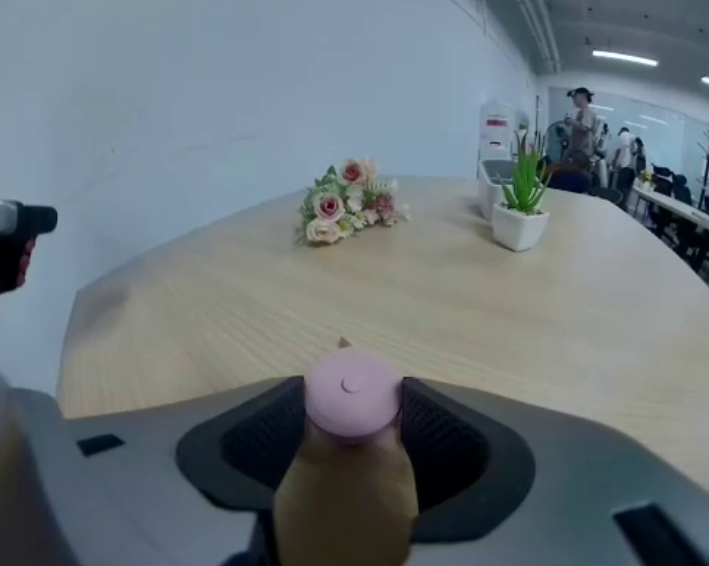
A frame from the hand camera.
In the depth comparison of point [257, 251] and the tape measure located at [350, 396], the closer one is the tape measure located at [350, 396].
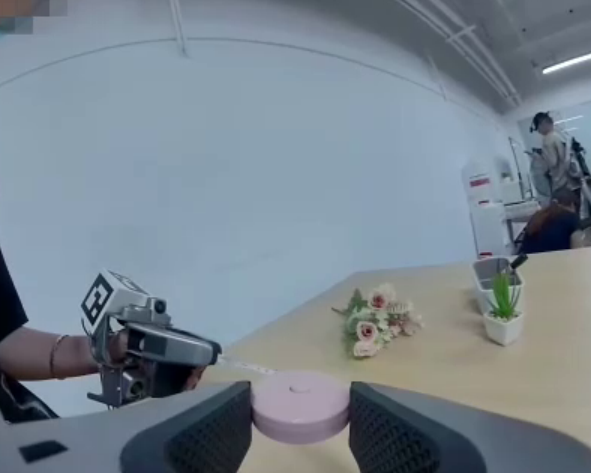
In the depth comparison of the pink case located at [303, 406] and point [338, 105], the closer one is the pink case located at [303, 406].
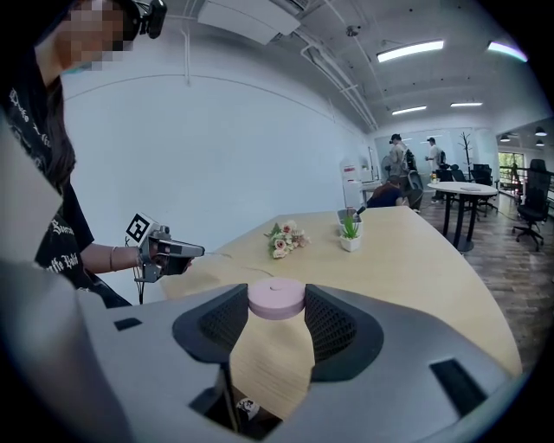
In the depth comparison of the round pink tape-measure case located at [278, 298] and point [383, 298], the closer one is the round pink tape-measure case located at [278, 298].
